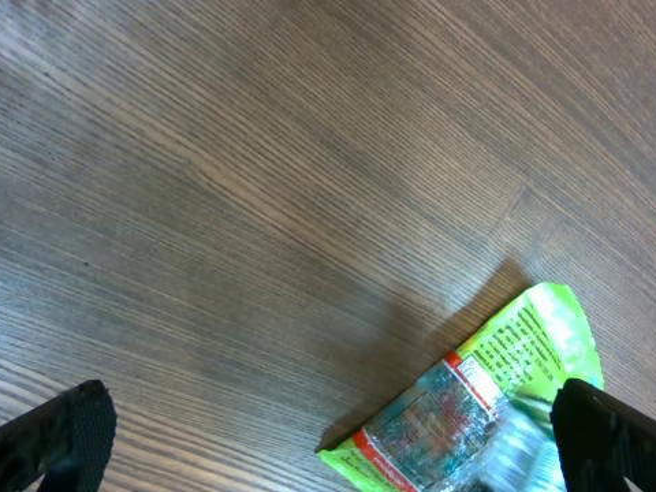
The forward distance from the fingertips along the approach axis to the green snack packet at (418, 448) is 11.9 centimetres.
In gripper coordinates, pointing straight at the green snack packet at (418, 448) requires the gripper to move down.
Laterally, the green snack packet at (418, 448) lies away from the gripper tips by 5.1 centimetres to the right.
